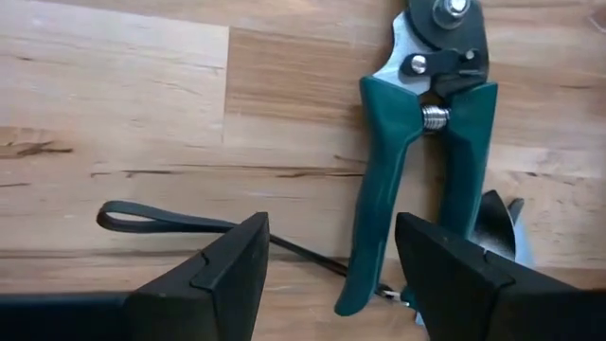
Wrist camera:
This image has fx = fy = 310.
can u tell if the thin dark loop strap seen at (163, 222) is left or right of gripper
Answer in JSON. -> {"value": "left"}
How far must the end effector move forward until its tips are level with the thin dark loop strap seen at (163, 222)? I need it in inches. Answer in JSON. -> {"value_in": 0.4}
